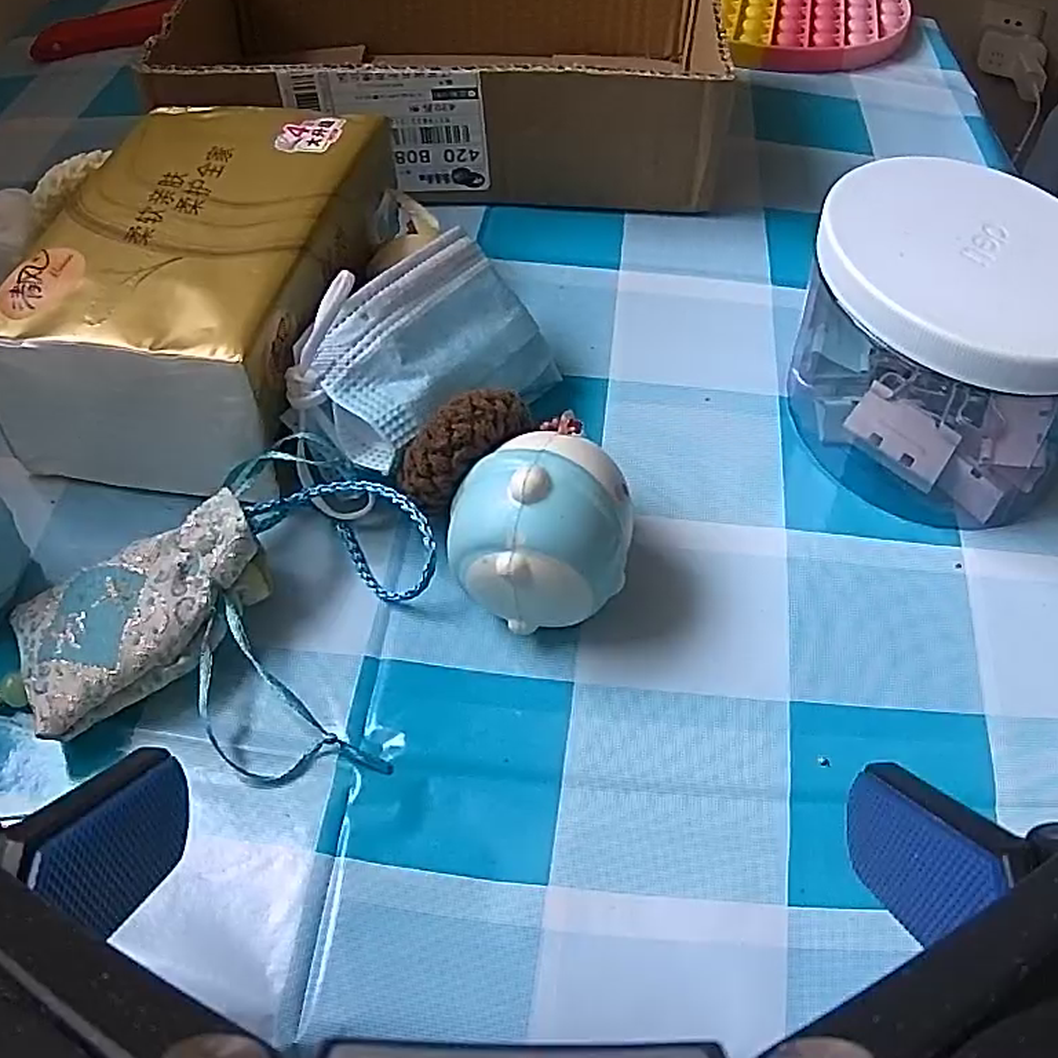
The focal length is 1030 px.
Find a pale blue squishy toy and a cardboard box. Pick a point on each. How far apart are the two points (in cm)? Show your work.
Pale blue squishy toy: at (544, 511), depth ≈ 24.0 cm
Cardboard box: at (529, 70), depth ≈ 33.9 cm
Difference across the image ≈ 15.9 cm
Depth difference = 33.9 - 24.0 = 9.9 cm
Total distance = √(difference across the image² + depth difference²) = √(15.9² + 9.9²) = 18.7 cm
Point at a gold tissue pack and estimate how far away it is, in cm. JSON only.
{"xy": [131, 350], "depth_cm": 25.5}
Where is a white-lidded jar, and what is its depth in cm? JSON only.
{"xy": [966, 318], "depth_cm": 24.6}
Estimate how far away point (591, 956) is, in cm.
21.6
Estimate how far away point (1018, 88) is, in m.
1.136
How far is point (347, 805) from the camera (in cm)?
23.9
